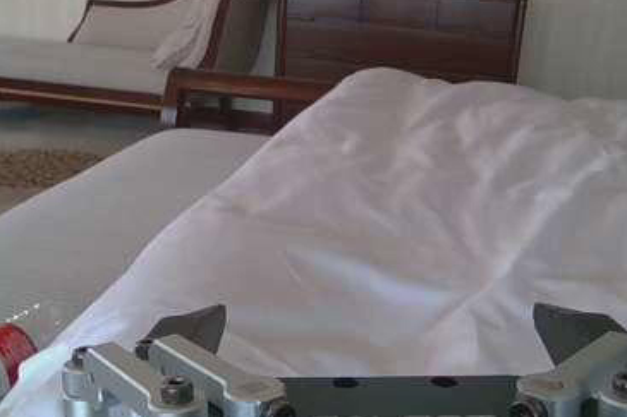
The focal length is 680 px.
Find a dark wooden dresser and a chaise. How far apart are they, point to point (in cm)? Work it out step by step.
Dark wooden dresser: at (450, 30), depth ≈ 312.1 cm
Chaise: at (126, 43), depth ≈ 366.1 cm
Offset in the image plane ≈ 167.1 cm
Depth offset = 366.1 − 312.1 = 54.0 cm
Distance = √(offset in the image plane² + depth offset²) = √(167.1² + 54.0²) = 175.6 cm
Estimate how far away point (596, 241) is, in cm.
65.9
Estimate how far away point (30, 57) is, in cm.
316.2
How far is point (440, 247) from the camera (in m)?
0.627
